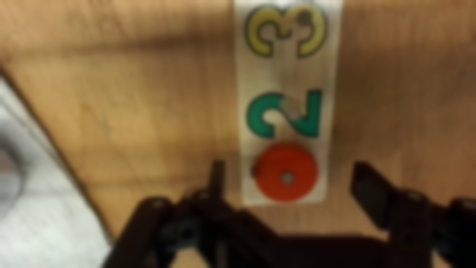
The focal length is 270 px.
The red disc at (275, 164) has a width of 3.7 cm.
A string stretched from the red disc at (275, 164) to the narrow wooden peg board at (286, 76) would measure 5.1 cm.
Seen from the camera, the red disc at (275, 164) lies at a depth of 15.9 cm.
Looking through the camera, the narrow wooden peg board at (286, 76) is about 15.6 cm away.
